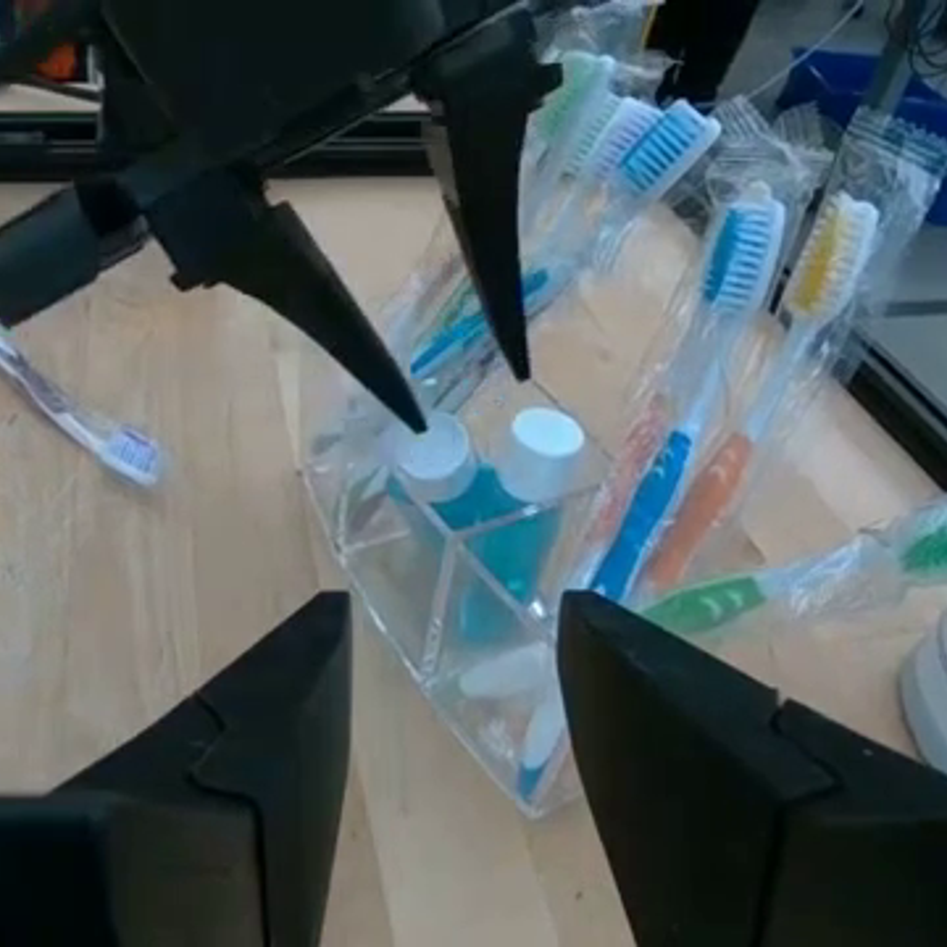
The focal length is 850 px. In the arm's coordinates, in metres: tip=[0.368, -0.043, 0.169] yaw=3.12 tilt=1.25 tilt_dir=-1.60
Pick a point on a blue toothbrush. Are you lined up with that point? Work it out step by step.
Blue toothbrush: pixel (745, 245)
Going straight down, the gripper lands: below the image
Error right in the image ≈ 0.088 m
Error up in the image ≈ 0.140 m
Image right, in the arm's axes = (cos(yaw), sin(yaw)) = (cos(3.12), sin(3.12)) = (-1.000, 0.022)
Image up, in the arm's axes = (-sin(yaw), cos(yaw)) = (-0.022, -1.000)
Move = error right × image right + error up × image up = 0.088 × (-1.000, 0.022) + 0.140 × (-0.022, -1.000) = (-0.091, -0.138) m
Target = tip + move = (0.368, -0.043) + (-0.091, -0.138) = (0.277, -0.181) m
Length of the move = √((-0.091)² + (-0.138)²) = 0.165 m
Lined up (within 0.02 m)? 0.165 ≥ 0.02, so no
